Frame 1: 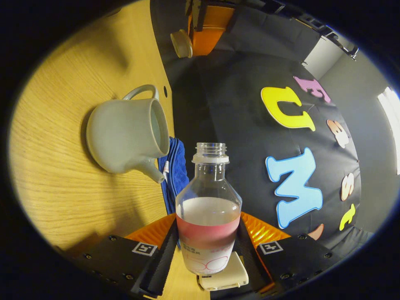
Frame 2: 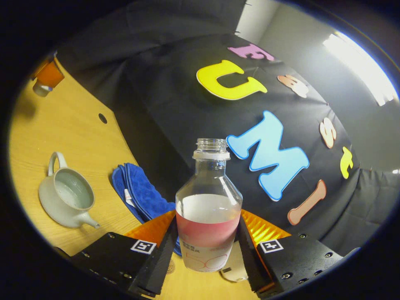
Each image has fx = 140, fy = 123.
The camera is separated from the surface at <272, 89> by 60.5 centimetres.
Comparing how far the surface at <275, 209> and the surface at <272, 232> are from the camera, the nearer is the surface at <272, 232>.
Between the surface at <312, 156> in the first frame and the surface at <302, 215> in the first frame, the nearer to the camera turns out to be the surface at <302, 215> in the first frame.
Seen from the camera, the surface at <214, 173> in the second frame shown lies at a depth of 10.5 centimetres.
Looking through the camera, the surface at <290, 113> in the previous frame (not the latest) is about 55.7 centimetres away.
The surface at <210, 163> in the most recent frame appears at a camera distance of 10.4 centimetres.
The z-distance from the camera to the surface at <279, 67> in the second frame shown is 67.9 centimetres.
